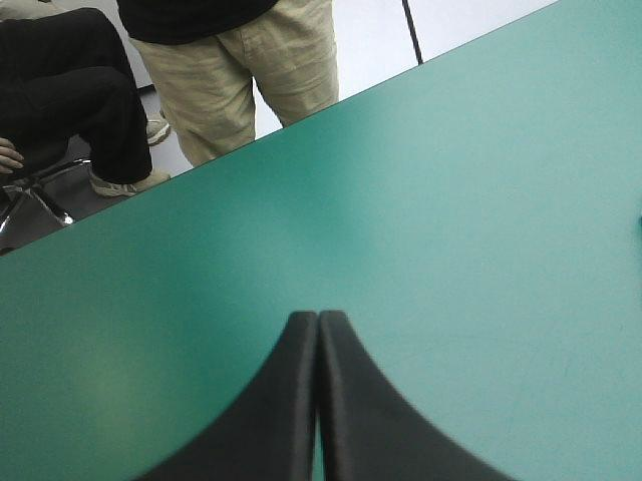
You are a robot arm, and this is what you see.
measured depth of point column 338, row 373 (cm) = 8.7
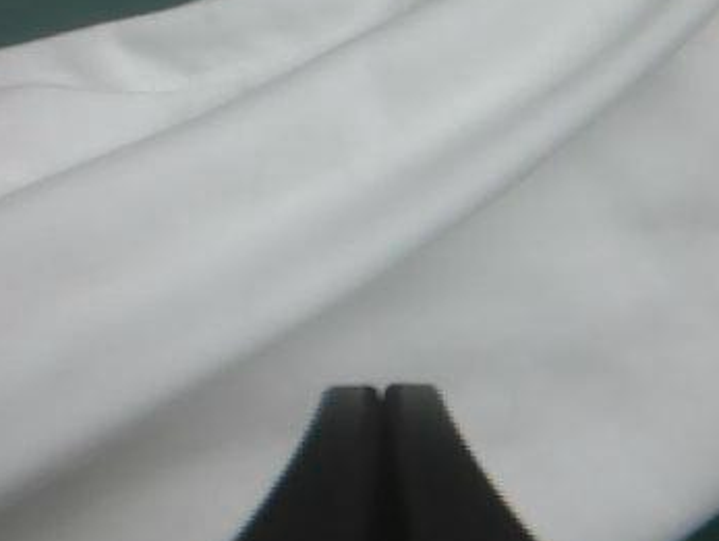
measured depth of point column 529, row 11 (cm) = 22.8
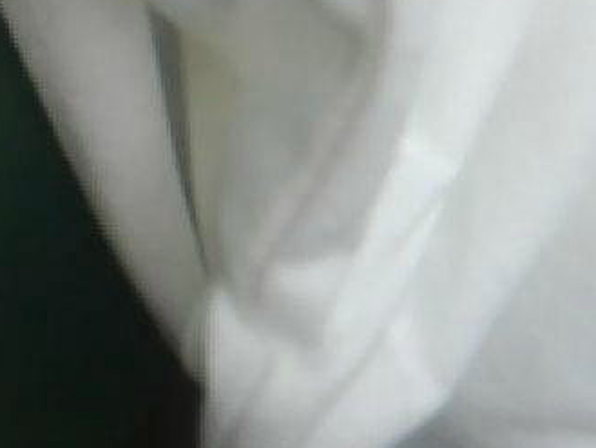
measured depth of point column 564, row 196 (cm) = 9.6
